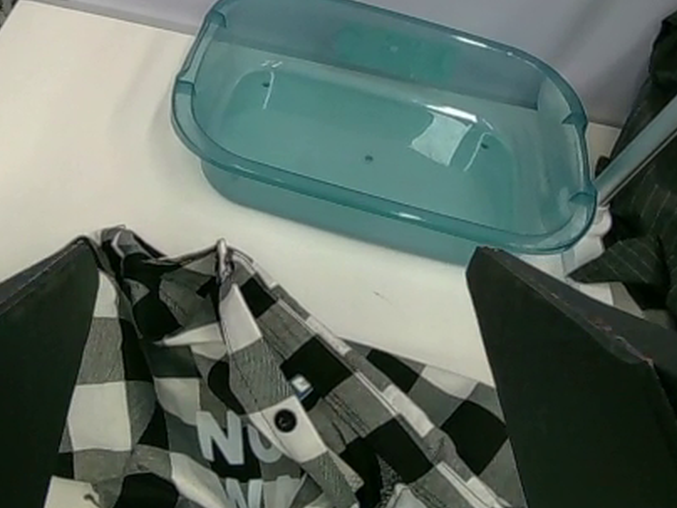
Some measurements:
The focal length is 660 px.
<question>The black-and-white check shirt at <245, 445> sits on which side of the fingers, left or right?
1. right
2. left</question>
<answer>2.</answer>
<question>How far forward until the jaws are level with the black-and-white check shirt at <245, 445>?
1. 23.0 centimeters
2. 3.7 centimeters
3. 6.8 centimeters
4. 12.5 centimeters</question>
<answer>3.</answer>
